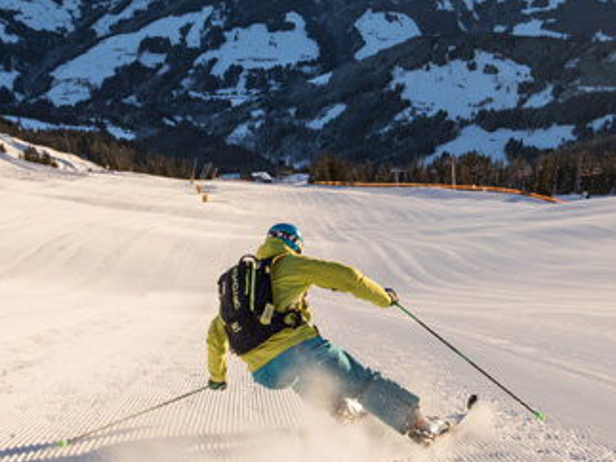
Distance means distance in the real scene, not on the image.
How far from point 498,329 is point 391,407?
570 centimetres

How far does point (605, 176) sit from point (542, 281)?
187 ft

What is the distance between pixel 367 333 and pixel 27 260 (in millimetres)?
12941

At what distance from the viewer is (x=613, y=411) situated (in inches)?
232

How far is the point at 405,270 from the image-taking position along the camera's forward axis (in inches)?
841

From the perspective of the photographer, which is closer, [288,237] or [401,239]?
[288,237]

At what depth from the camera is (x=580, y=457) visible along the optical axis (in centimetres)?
495

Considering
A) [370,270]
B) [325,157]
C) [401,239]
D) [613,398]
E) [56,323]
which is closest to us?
[613,398]

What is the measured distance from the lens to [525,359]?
26.8ft

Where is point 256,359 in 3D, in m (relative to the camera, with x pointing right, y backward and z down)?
(-0.35, -5.84, 1.00)

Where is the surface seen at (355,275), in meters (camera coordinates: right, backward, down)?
(0.42, -5.51, 0.33)

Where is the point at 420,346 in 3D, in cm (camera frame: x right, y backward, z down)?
(154, -912, 146)

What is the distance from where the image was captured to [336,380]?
5562mm

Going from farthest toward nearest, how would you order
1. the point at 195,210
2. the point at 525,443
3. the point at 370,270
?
the point at 195,210 > the point at 370,270 > the point at 525,443

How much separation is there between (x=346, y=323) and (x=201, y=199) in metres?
27.5

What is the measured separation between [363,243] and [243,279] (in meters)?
20.8

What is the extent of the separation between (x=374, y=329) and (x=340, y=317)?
1.35 meters

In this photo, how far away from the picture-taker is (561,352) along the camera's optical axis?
8452 millimetres

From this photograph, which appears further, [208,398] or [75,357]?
[75,357]

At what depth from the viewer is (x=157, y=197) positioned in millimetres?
38140

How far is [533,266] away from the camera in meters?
20.2

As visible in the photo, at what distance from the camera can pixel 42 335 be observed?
1017cm

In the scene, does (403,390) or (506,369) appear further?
(506,369)
